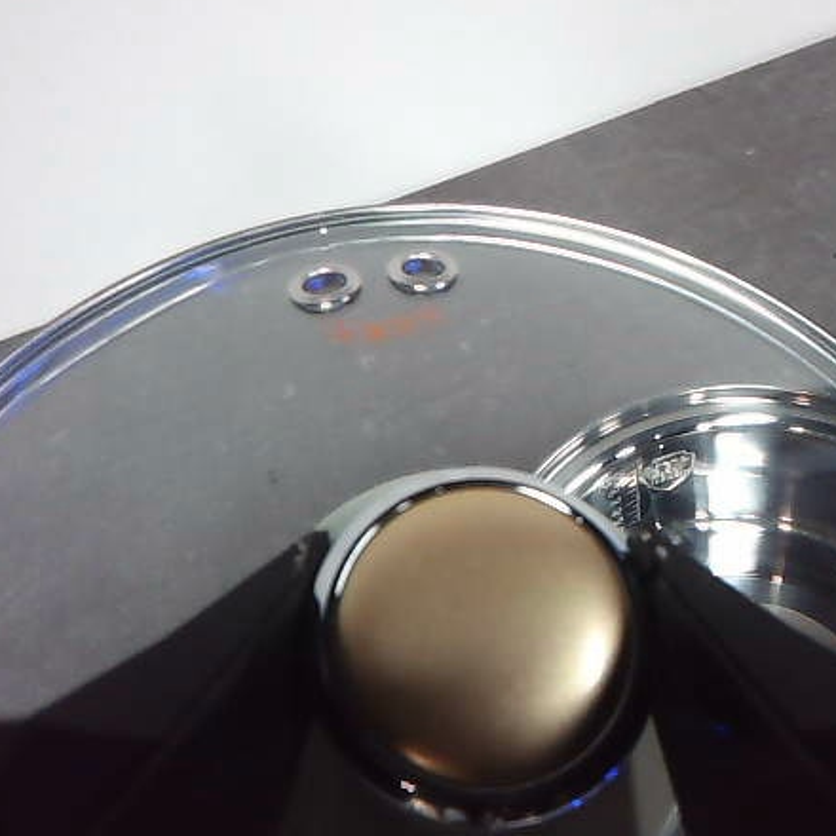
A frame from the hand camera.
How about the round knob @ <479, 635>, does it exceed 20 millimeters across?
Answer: Yes
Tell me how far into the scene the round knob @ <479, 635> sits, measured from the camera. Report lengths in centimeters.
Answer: It's 10.6 centimeters away.
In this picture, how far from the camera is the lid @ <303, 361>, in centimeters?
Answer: Approximately 20.1 centimeters.
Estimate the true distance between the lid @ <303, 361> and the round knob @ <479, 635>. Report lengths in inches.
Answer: It's about 4.3 inches.
